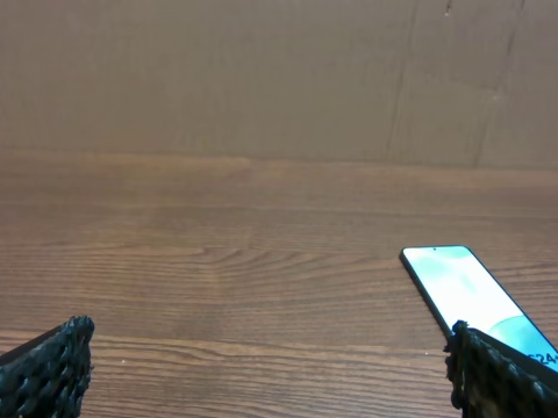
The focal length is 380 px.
Prompt: Test item: indicate whether the phone near (465,296) is located left or right of the gripper. Answer in a sentence.
Response: The side of the gripper that the phone near (465,296) is on is the right.

Prompt: How far ahead of your fingertips is the phone near (465,296), counting only the way the gripper faces? A rough figure will do. Answer in a sentence.
Response: Measured along the approach axis, the fingertips are short of the phone near (465,296) by 8 inches.

